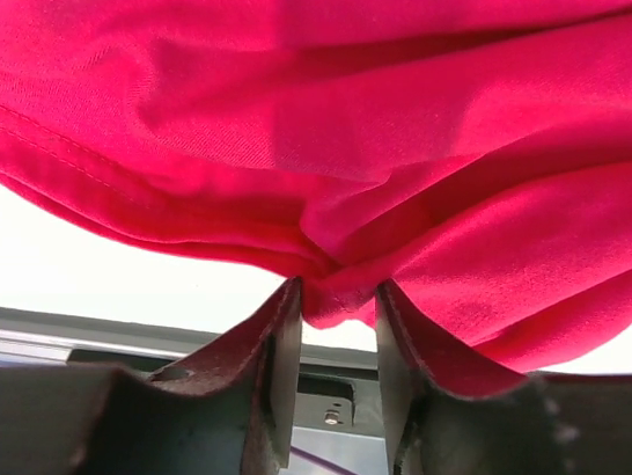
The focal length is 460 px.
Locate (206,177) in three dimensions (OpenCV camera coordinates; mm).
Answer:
(-35, -19, 147)

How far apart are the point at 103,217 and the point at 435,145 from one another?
10.8 centimetres

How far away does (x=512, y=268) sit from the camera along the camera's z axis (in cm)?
12.5

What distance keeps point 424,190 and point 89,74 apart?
92 millimetres

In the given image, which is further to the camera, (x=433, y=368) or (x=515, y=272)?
(x=515, y=272)

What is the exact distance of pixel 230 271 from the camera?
0.679ft

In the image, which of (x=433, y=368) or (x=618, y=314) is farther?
(x=618, y=314)

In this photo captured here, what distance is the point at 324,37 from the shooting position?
9.1cm

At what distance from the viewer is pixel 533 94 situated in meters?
0.085

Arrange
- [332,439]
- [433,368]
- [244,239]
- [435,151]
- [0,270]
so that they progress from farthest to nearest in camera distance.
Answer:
[332,439], [0,270], [244,239], [435,151], [433,368]

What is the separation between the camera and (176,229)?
0.151m

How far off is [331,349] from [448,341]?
175 mm

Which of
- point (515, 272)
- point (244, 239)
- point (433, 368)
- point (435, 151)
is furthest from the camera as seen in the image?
point (244, 239)

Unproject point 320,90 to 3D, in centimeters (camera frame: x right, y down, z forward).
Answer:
(0.1, -3.2, 9.7)

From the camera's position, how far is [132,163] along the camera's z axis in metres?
0.146

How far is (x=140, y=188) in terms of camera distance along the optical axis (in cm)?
15.2

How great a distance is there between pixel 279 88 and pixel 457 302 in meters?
0.085

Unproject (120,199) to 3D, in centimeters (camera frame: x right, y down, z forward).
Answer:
(-6.3, -1.2, 15.0)

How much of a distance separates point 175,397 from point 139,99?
84mm

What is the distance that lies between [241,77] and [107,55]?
0.030 meters

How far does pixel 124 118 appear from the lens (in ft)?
0.408

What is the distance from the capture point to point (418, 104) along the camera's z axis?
0.091 meters

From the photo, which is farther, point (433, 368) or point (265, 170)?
point (265, 170)
